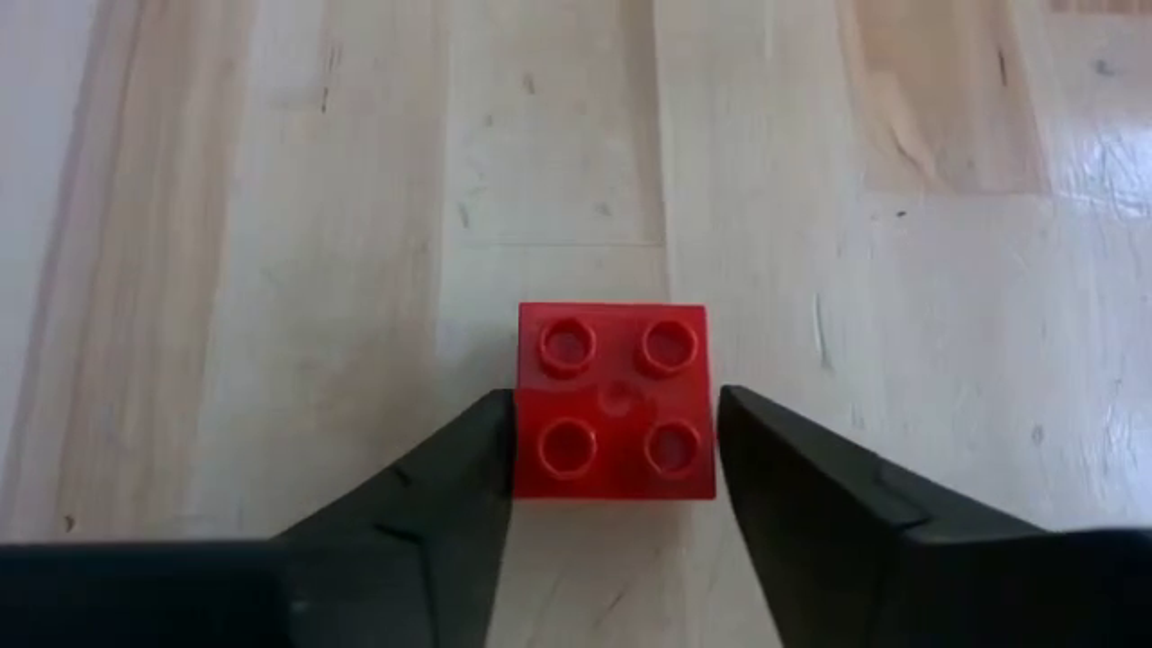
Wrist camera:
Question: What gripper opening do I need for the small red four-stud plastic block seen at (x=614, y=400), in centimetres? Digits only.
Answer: 3.0

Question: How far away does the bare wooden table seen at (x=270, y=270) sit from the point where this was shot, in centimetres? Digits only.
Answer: 11.2

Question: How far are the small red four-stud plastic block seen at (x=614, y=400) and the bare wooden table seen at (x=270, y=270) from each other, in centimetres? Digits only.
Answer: 7.1

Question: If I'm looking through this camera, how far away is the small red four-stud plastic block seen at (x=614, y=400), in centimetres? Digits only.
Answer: 9.0

